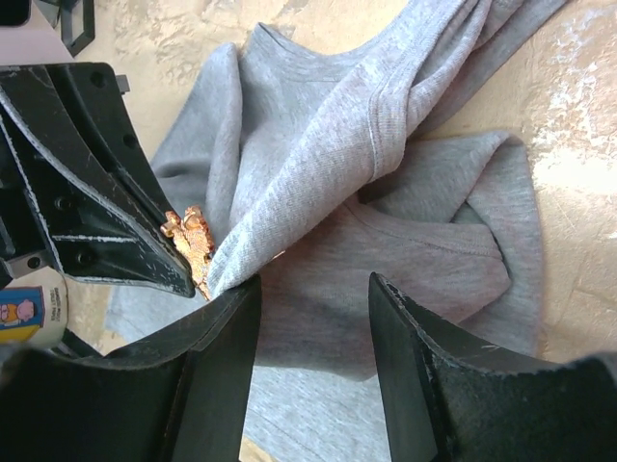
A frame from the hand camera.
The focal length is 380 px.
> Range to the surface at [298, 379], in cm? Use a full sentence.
The surface at [298, 379] lies at roughly 24.3 cm from the camera.
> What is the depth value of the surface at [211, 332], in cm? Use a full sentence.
The distance from the camera to the surface at [211, 332] is 8.7 cm.
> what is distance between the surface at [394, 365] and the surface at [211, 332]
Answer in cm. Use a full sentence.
The distance of the surface at [394, 365] from the surface at [211, 332] is about 4.8 cm.
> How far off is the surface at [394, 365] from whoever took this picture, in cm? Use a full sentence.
In this image, the depth of the surface at [394, 365] is roughly 10.0 cm.
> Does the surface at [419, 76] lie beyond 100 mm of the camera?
yes
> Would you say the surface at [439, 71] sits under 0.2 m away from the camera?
yes
